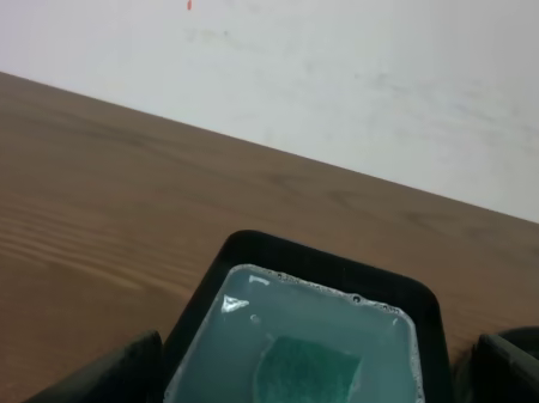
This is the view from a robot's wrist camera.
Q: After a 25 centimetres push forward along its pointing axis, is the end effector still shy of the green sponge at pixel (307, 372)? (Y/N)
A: N
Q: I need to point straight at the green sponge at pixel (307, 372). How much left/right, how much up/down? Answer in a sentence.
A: You'd go 0.7 centimetres left and 13.0 centimetres down.
